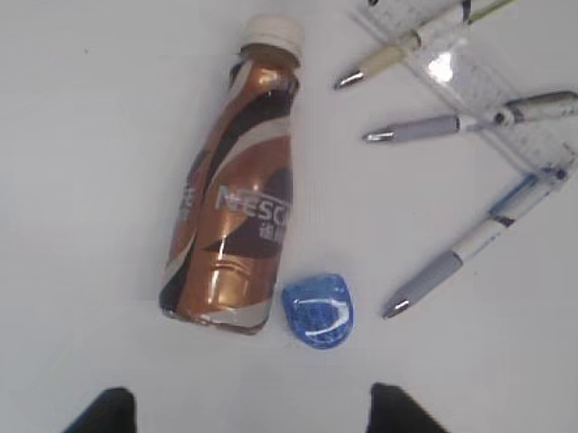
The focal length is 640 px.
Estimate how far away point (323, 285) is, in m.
0.358
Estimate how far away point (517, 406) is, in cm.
39.1
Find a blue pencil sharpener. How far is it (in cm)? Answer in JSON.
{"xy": [319, 310], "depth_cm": 35.6}
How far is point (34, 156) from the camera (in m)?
0.355
